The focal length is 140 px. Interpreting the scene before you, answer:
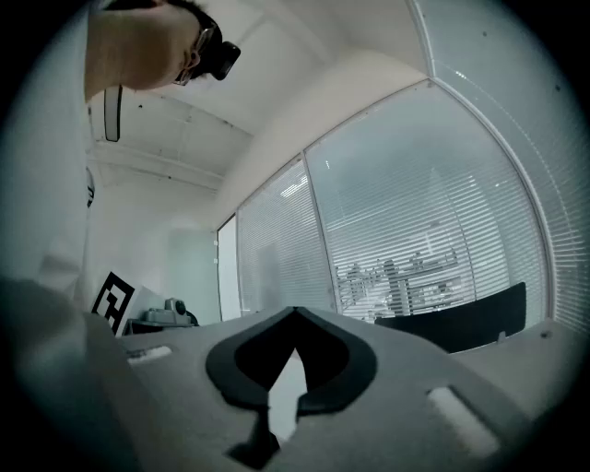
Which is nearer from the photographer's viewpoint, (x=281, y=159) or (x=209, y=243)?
(x=281, y=159)

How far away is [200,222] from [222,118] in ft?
6.183

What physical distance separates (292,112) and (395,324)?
218.3 centimetres

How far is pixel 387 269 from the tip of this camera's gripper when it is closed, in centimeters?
72.2

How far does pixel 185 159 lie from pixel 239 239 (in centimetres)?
208.8

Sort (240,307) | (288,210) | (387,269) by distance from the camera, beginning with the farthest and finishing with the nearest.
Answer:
(240,307), (288,210), (387,269)

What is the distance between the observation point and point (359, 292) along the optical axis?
709 millimetres

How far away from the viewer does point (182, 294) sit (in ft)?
5.977

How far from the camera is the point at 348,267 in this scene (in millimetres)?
780

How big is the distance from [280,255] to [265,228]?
0.369 metres

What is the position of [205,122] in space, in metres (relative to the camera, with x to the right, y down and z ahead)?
(-1.453, -1.798, 1.628)

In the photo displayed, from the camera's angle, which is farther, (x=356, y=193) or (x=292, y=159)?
(x=292, y=159)

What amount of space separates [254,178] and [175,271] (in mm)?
2017

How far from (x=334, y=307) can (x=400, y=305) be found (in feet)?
1.224

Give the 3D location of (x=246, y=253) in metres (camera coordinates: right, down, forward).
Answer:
(-0.570, 0.225, 1.547)

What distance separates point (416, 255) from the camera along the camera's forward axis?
1.788 ft

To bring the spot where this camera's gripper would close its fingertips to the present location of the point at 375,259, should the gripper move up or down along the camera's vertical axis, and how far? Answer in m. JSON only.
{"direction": "down", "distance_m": 0.082}

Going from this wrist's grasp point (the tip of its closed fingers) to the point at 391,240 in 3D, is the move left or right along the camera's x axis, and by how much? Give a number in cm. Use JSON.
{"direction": "right", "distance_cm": 49.9}

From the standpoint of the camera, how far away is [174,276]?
1838 mm

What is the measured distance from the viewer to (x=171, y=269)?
6.048ft

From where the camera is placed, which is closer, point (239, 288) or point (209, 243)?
point (239, 288)

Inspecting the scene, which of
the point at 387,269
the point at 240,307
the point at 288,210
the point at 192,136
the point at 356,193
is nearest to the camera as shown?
the point at 387,269

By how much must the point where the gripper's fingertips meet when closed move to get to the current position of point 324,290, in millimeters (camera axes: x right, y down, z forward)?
(187, 310, 743)

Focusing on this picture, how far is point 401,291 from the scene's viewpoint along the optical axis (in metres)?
0.565

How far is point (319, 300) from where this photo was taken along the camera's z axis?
86.0cm

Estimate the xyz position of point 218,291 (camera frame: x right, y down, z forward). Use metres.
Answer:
(-1.356, 0.998, 2.141)

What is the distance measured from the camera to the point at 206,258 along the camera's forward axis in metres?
2.239
